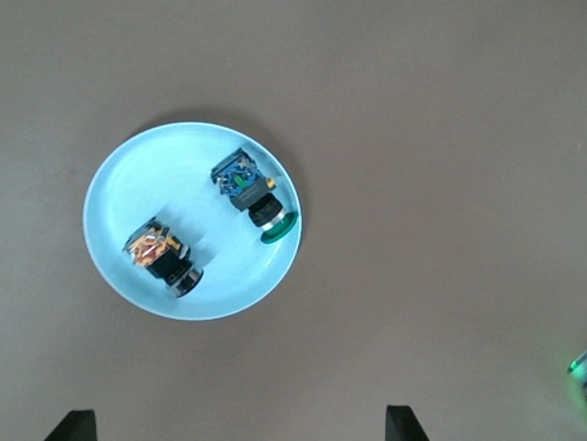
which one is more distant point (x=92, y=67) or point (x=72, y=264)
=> point (x=72, y=264)
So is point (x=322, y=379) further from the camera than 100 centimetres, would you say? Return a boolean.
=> false
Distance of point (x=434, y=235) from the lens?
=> 48.0 centimetres
